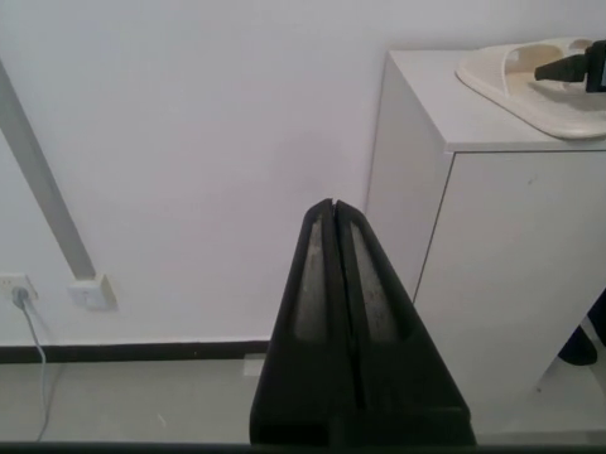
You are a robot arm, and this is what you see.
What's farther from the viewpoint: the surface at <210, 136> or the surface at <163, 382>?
surface at <163, 382>

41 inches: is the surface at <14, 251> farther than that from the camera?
nope

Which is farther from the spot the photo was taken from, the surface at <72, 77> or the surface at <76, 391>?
surface at <76, 391>

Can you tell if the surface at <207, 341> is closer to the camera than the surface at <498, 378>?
nope

